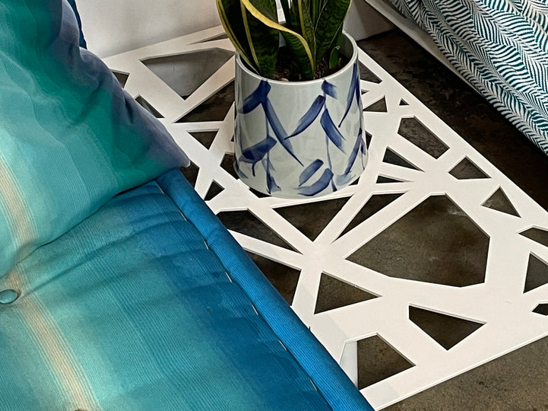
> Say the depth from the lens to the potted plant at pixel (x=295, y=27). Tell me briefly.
Maybe 5.9 ft.
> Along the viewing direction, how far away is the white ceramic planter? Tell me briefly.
It's 5.8 ft away.
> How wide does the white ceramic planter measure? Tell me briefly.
It's about 0.6 ft across.
